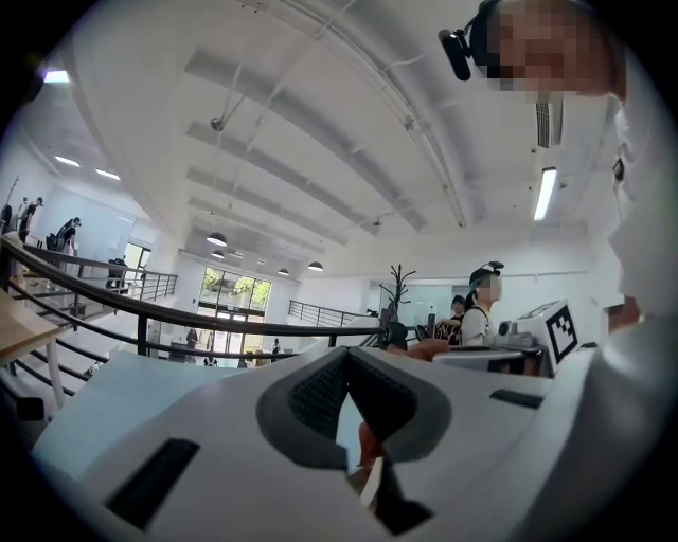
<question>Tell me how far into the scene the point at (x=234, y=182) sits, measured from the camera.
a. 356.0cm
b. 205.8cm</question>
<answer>a</answer>
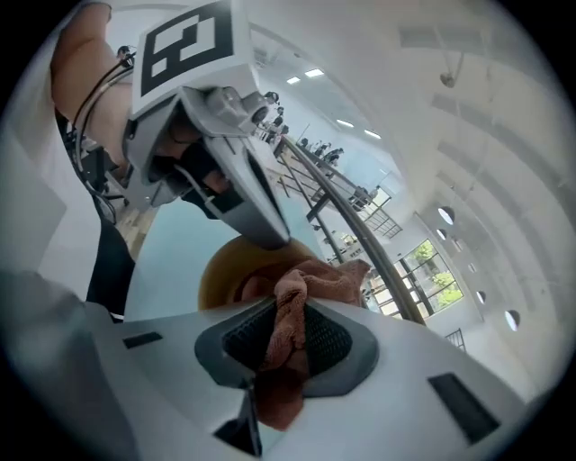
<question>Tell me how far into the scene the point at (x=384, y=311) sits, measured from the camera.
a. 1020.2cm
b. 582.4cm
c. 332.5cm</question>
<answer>b</answer>
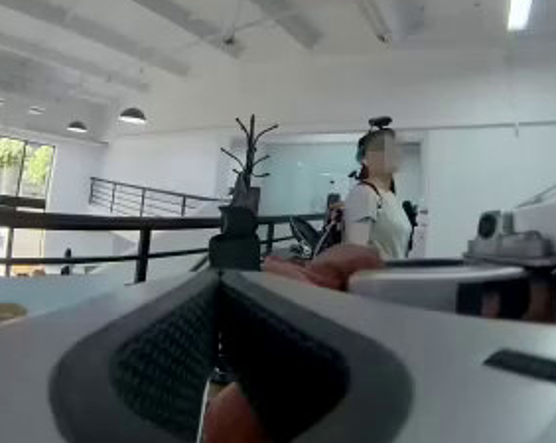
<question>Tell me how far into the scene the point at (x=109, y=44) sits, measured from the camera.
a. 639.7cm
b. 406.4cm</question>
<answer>b</answer>
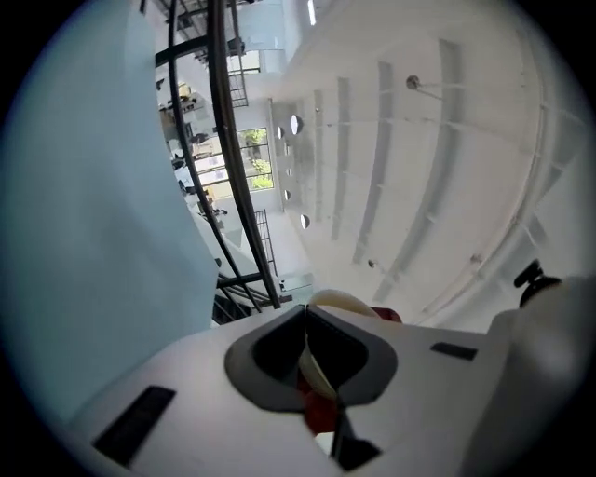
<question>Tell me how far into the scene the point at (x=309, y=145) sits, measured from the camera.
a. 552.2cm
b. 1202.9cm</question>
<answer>a</answer>
